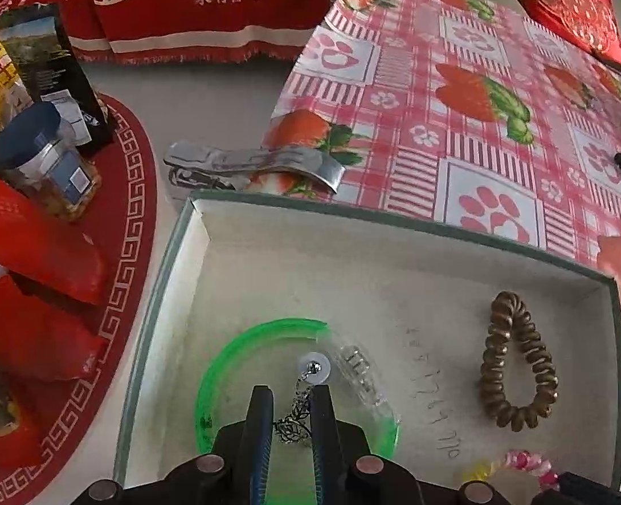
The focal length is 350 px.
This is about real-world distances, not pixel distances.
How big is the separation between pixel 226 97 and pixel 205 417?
101.9 cm

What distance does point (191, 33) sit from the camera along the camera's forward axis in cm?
88.2

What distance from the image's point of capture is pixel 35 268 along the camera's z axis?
22.7cm

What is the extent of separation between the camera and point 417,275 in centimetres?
15.1

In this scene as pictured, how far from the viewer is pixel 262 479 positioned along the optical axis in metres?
0.069

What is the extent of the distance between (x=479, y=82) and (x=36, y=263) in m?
0.396

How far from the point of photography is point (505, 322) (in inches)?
5.08

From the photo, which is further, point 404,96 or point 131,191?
point 131,191

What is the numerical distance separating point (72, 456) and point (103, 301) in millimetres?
181

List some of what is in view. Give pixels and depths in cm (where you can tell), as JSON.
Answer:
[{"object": "green bangle", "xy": [227, 373]}, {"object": "bronze coil hair tie", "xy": [520, 361]}, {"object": "small silver chain earring", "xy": [306, 401]}, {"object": "pink-yellow beaded bracelet", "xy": [526, 461]}, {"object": "grey open box", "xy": [403, 241], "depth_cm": 14.1}]

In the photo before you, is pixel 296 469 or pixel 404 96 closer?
pixel 296 469

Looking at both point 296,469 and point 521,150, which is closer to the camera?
point 296,469

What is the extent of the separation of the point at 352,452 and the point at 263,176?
0.144 m

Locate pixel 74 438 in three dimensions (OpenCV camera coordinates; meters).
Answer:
(-0.253, 0.189, 0.273)

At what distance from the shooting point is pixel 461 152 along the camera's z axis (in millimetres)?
203

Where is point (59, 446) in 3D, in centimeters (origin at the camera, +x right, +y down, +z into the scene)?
(-27.4, 19.9, 26.6)

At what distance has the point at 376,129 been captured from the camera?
0.207 meters

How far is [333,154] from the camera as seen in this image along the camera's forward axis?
0.197 metres
